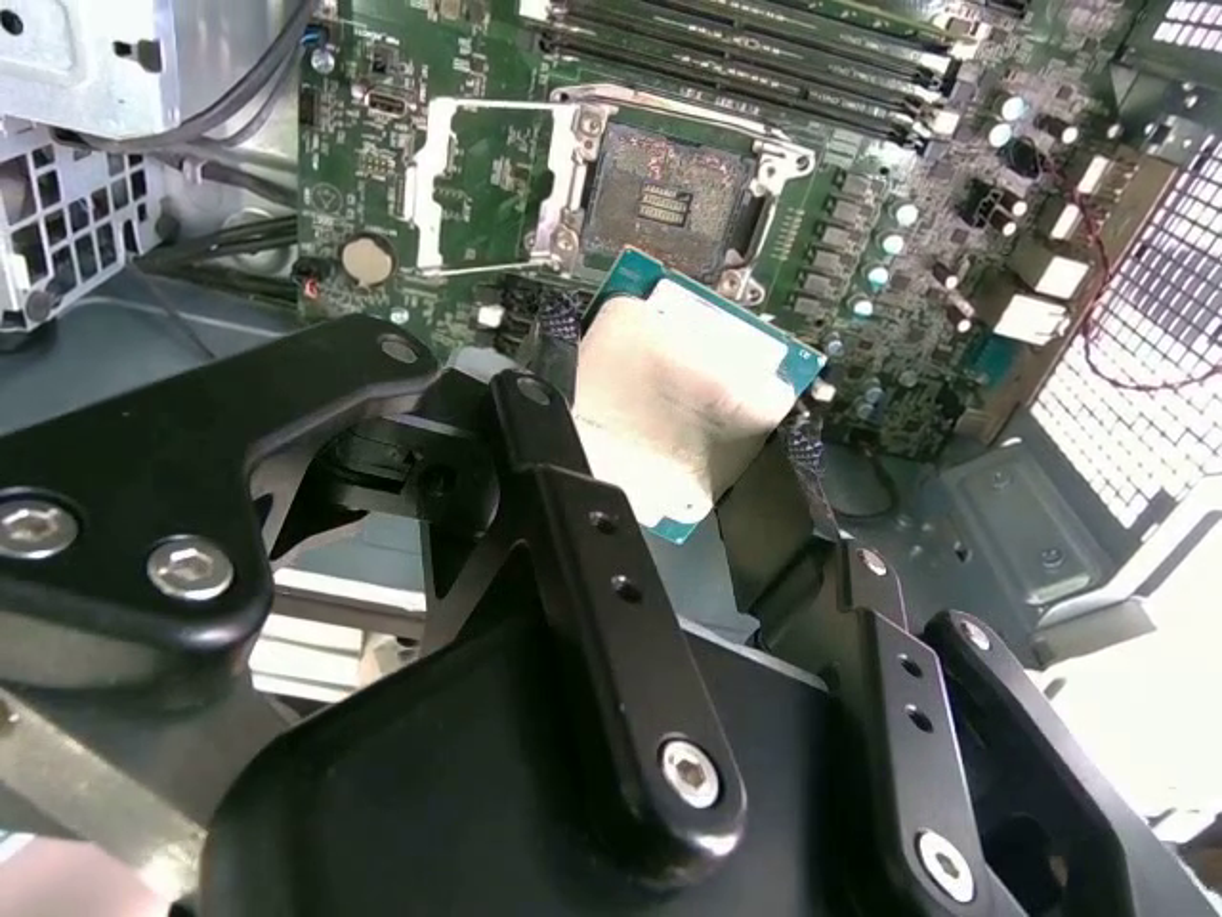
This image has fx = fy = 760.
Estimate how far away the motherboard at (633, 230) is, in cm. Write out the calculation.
Physical size ~ 30.6 cm
Edge pixels: (300, 230), (1079, 230)
Size in the image = 1079 - 300 = 779 px
Depth = focal length * physical size / size in the image = 760 * 30.6 / 779 = 29.9 cm
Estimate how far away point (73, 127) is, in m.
0.209
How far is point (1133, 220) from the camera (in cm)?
26.9
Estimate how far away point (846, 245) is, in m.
0.306
